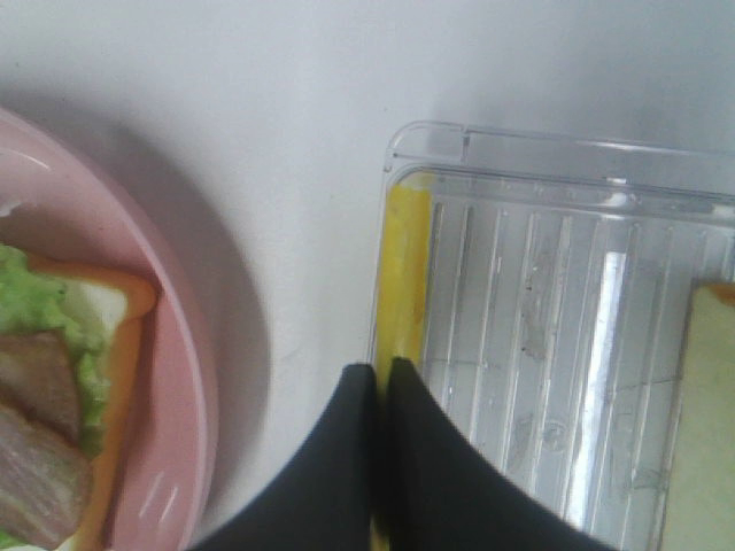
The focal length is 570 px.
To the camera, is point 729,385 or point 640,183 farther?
point 640,183

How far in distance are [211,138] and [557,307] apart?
0.138 m

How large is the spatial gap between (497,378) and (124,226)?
143mm

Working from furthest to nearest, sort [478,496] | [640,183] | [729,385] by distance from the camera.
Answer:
[640,183] > [729,385] > [478,496]

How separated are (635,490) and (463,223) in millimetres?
115

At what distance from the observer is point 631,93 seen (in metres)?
0.196

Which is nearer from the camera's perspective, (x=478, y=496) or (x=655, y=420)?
(x=478, y=496)

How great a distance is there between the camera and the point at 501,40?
0.646 ft

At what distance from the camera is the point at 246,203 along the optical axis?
20.9 cm

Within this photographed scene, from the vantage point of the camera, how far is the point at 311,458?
0.080m

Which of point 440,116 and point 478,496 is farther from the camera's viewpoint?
point 440,116

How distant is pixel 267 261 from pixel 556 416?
11.9 cm

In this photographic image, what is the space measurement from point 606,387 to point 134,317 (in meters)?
0.166

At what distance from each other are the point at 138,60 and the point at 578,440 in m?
0.209

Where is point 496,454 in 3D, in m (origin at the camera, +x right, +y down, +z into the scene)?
(0.047, 0.073, 0.211)

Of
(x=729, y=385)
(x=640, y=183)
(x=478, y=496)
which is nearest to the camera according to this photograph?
(x=478, y=496)

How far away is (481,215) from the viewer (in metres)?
0.204

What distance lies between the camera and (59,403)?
18.3cm

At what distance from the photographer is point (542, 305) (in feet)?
0.674

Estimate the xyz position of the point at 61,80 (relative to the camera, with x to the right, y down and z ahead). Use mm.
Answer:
(-111, -63, 210)

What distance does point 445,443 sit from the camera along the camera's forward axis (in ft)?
0.273

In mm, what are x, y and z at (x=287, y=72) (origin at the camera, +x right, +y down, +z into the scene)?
(-28, -64, 203)

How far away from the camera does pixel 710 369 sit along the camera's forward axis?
0.184 meters
